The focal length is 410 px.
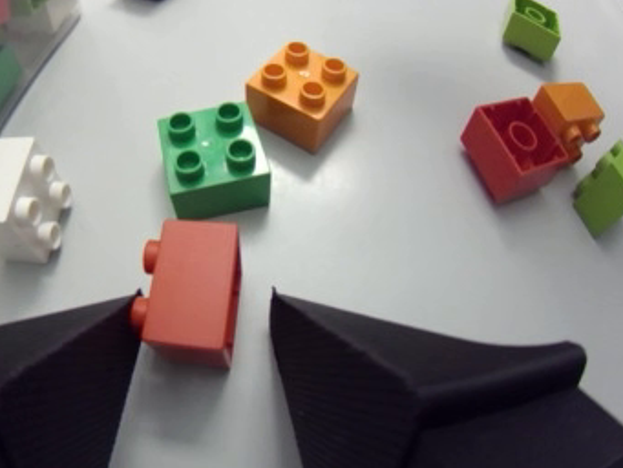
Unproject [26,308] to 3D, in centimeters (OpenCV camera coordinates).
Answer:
(-9.1, 2.7, 11.1)

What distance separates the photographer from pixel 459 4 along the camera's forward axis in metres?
0.215

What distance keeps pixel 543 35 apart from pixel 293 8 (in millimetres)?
140

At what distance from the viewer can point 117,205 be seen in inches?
5.22

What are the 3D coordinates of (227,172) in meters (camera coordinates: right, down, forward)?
(-0.025, -0.018, 0.122)

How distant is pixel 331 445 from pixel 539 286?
4.26 inches

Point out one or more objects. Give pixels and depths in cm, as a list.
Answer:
- white brick [19,198]: 9.9 cm
- red-orange brick [194,284]: 9.0 cm
- orange brick [306,92]: 13.9 cm
- green brick [216,158]: 12.4 cm

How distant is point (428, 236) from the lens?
0.465ft

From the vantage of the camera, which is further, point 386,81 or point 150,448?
point 386,81

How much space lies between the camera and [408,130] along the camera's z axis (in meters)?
0.162

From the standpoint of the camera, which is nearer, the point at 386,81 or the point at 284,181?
the point at 284,181

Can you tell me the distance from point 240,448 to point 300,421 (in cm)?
3.1

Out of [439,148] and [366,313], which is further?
[439,148]

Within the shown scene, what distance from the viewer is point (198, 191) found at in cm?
11.9

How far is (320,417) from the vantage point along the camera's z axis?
7.6cm

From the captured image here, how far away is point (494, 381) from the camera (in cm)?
4.7

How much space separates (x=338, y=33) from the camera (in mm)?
186

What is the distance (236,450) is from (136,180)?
98 millimetres
